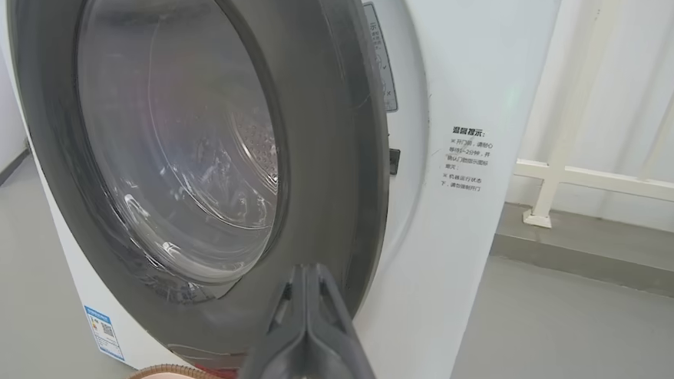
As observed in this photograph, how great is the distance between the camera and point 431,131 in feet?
0.920

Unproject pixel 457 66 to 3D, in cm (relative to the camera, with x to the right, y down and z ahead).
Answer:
(7.7, -8.0, 26.2)

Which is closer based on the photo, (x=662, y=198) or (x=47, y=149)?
(x=47, y=149)

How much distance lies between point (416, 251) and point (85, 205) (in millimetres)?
386

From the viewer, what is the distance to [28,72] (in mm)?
364

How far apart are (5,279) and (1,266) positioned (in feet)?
0.233

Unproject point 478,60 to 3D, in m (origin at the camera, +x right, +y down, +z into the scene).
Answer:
(0.089, -0.082, 0.257)

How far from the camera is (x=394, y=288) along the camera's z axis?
0.338 meters

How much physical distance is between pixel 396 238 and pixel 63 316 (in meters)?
0.743

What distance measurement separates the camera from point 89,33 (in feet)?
1.135

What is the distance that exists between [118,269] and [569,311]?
3.028 feet

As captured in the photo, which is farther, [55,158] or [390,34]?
[55,158]

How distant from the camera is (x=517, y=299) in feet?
2.940

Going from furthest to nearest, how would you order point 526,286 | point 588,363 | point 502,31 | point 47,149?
point 526,286, point 588,363, point 47,149, point 502,31

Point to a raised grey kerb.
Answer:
[609,252]

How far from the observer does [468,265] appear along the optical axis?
306mm

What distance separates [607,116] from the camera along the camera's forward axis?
3.305 feet

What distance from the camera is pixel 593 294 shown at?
37.16 inches
